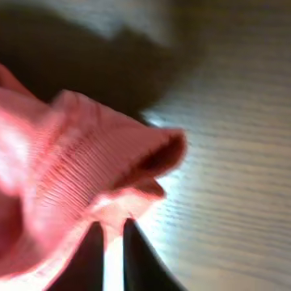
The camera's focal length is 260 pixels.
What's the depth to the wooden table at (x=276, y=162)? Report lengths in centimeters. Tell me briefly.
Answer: The wooden table at (x=276, y=162) has a depth from the camera of 12.8 centimeters.
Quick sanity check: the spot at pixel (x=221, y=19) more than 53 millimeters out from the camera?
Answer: Yes.
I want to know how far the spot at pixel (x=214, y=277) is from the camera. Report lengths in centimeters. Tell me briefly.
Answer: In camera coordinates, the spot at pixel (x=214, y=277) has a depth of 17.4 centimeters.
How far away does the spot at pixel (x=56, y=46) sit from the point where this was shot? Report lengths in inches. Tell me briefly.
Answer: From the lens, the spot at pixel (x=56, y=46) is about 4.2 inches away.
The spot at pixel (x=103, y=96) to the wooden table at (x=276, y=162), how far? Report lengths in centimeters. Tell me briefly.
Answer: Straight-line distance, the spot at pixel (x=103, y=96) to the wooden table at (x=276, y=162): 8.4 centimeters.
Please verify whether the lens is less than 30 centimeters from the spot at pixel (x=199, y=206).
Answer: Yes.
